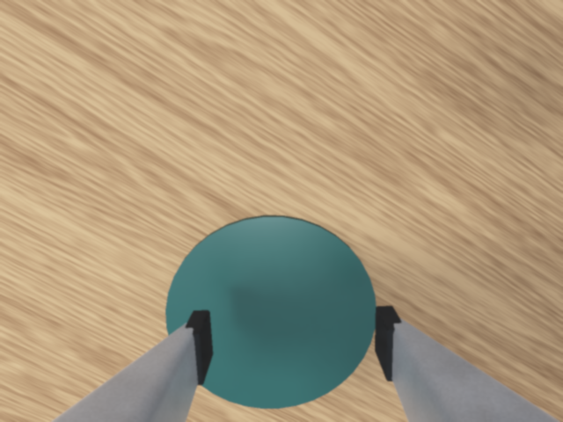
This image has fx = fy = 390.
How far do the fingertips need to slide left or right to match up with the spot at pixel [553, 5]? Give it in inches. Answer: right: 4.4
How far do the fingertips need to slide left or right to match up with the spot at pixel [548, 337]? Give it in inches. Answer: right: 5.3
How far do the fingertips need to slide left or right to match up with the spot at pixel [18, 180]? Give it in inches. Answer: left: 4.9
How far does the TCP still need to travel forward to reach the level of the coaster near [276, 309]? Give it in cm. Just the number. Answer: 3.1
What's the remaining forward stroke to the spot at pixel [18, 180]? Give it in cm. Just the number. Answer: 2.8
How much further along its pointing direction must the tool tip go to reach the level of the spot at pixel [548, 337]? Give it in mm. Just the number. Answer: 42
